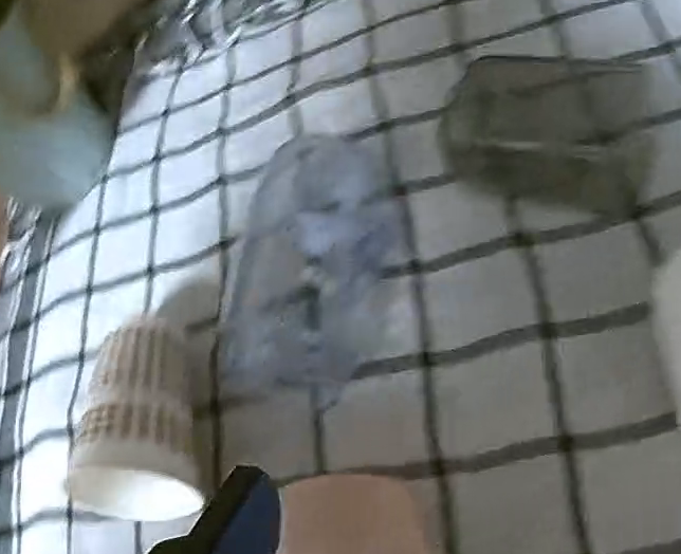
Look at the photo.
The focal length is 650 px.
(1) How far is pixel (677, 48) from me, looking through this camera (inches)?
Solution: 12.9 in, roughly.
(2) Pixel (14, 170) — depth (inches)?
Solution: That's 18.2 in.
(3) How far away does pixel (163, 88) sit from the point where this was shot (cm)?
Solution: 54.0 cm or so.
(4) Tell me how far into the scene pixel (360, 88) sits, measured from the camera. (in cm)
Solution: About 42.2 cm.
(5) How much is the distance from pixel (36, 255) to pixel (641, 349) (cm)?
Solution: roughly 46.8 cm
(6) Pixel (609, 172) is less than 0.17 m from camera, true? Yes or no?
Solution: no
